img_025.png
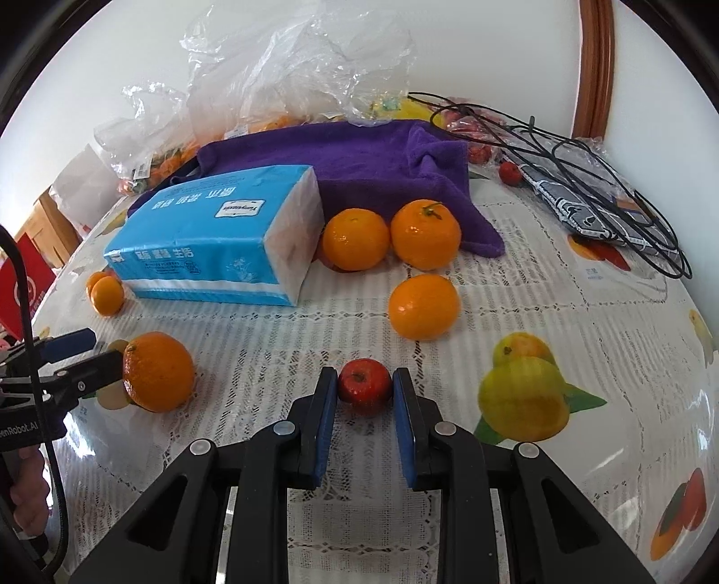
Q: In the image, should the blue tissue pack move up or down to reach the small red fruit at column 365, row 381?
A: down
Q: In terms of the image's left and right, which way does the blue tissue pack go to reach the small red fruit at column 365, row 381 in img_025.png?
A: right
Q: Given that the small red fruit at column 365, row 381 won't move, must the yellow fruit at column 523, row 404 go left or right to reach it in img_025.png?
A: left
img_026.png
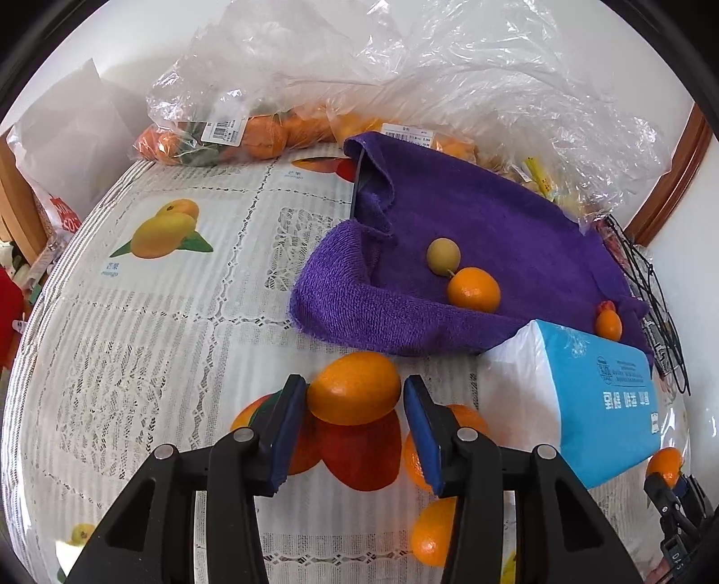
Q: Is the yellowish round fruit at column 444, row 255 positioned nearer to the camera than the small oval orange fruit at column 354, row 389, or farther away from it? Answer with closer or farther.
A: farther
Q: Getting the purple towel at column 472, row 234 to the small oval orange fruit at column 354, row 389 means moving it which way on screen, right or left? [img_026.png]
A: left
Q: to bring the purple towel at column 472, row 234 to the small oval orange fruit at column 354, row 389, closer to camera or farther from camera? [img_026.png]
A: closer
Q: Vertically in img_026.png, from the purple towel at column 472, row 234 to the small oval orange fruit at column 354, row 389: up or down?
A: down
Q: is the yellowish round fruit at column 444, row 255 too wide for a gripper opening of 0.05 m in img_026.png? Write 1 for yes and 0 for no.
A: 0
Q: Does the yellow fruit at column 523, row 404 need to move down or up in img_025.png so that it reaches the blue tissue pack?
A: up
